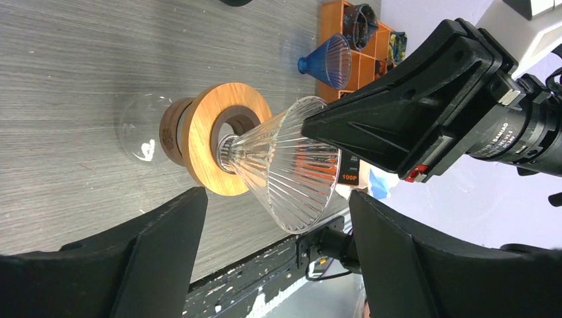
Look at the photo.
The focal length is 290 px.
The distance between the lens and the surface at x=437, y=89 is 18cm.
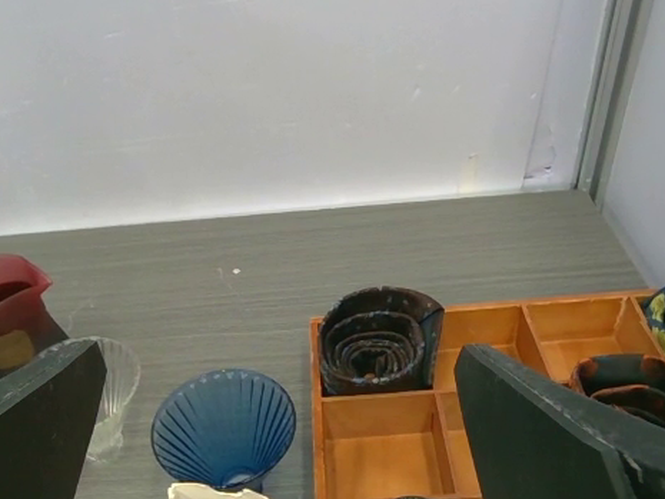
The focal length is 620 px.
The distance between the lens and the surface at x=148, y=279 is 65cm.
